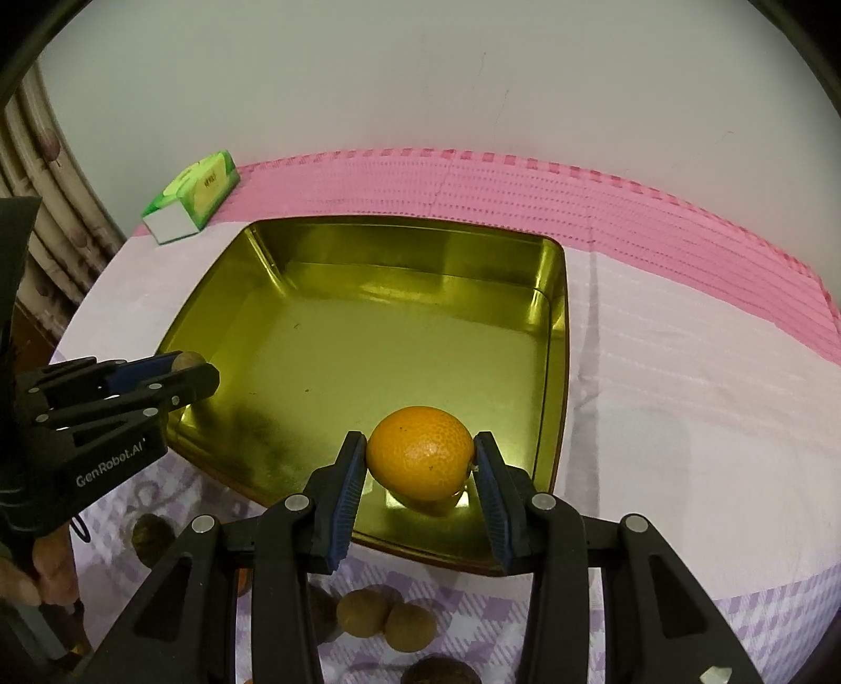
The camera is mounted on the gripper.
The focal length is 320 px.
- distance from camera to the orange located at (419,454)?
- Close to 100 mm.
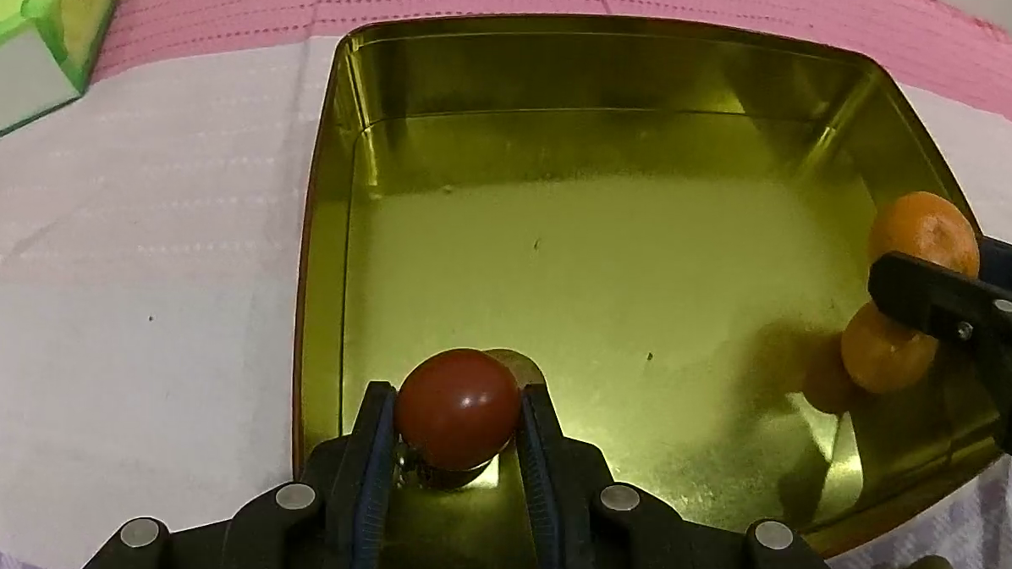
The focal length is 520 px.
- distance from camera to the red tomato located at (459,406)?
- Close to 105 mm.
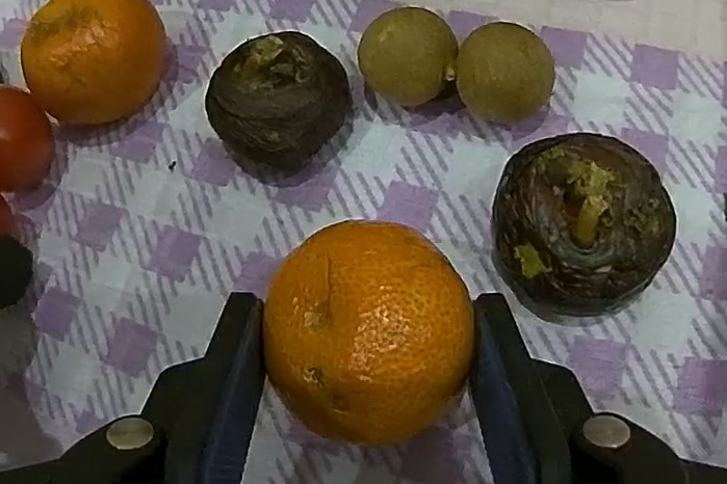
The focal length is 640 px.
- distance from camera to the orange located at (365,311)?
- Close to 102 mm.
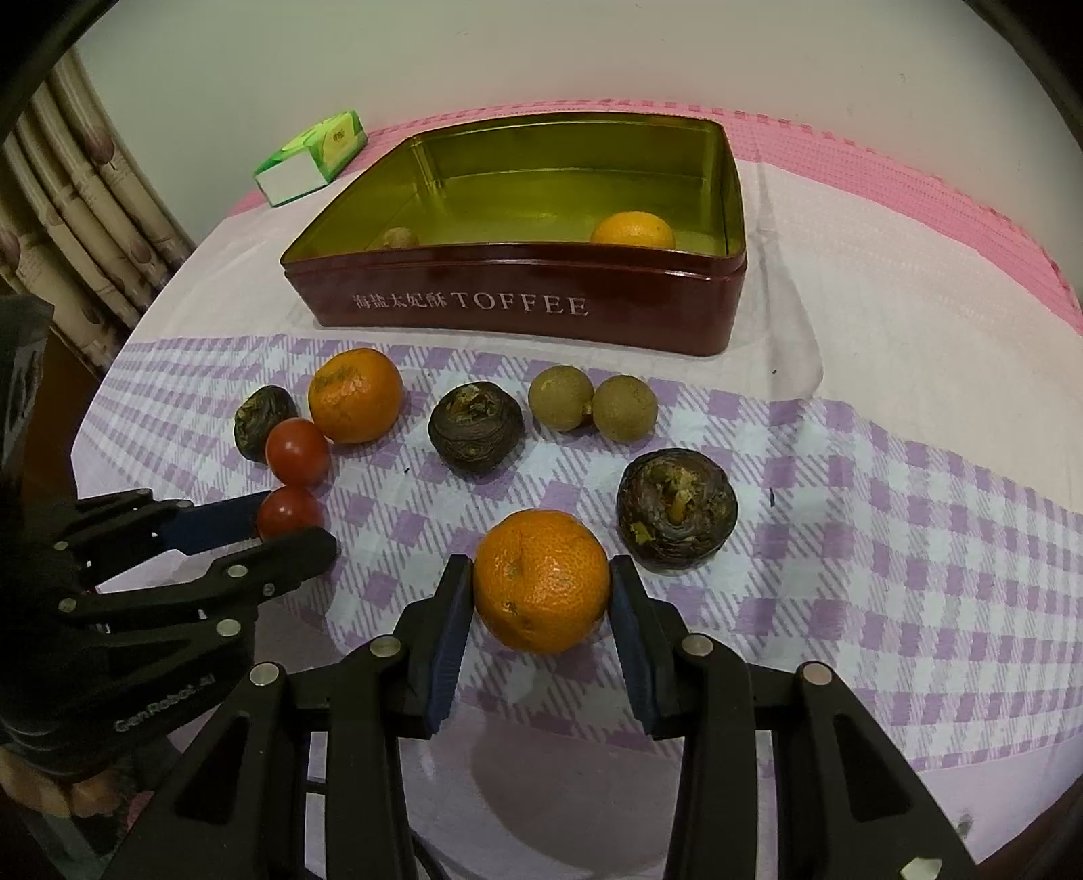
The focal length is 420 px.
- distance from camera to the orange located at (539,566)?
- Close to 102 mm.
